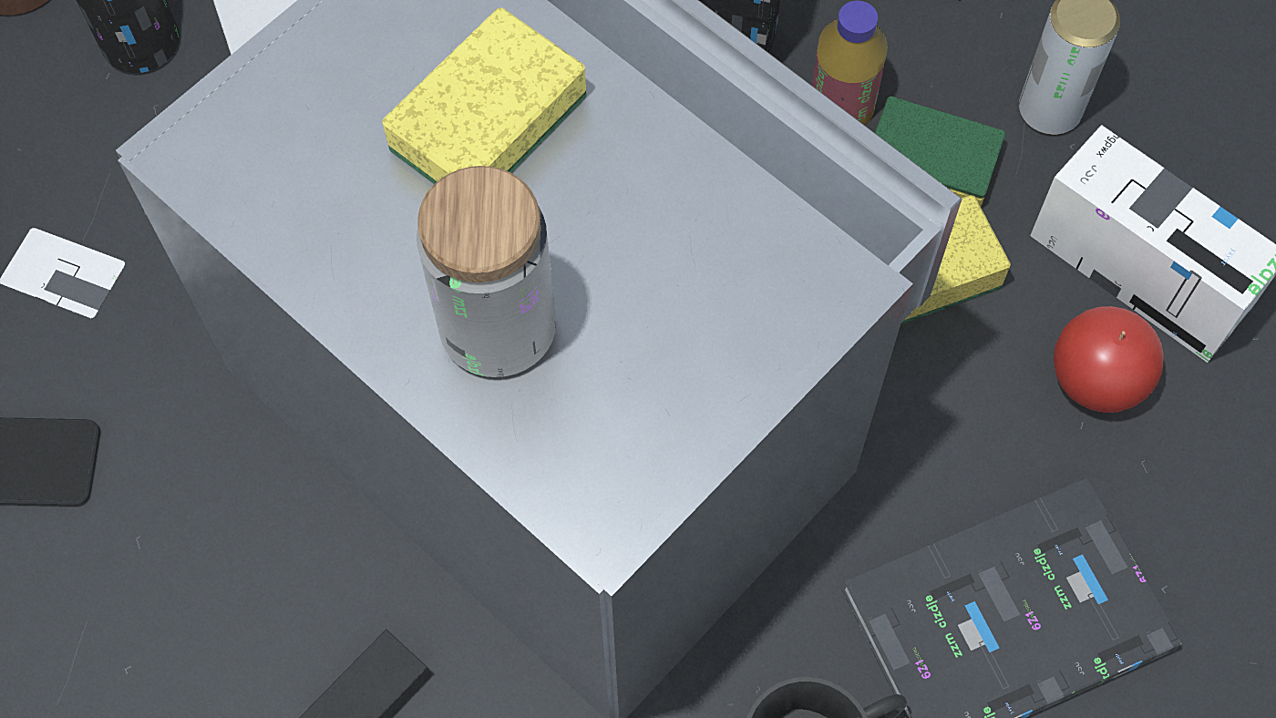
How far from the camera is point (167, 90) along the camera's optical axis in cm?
148.2

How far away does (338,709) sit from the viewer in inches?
48.83

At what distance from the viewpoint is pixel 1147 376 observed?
1.304m

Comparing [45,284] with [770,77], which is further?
[45,284]

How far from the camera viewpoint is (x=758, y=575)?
4.276 ft

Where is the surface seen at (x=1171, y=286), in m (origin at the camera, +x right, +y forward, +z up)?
(0.401, 1.332, 0.054)

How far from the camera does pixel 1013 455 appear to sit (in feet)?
4.409

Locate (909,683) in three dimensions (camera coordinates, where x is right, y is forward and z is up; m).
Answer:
(0.191, 1.253, -0.229)

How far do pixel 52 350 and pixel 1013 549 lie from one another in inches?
29.51

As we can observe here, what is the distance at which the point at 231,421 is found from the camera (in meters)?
1.358

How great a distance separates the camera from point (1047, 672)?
1.255 meters

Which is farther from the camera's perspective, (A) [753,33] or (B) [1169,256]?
(A) [753,33]

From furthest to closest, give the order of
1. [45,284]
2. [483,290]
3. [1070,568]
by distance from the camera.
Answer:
[45,284] → [1070,568] → [483,290]

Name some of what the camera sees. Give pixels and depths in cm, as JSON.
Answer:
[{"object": "can", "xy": [1068, 64], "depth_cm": 136.5}, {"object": "sponge", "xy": [487, 101], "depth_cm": 106.6}]

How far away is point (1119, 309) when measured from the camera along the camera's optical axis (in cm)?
132.5

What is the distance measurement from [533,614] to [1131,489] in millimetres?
473

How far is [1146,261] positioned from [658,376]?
48.5 centimetres

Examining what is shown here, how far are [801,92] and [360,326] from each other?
31.6 centimetres
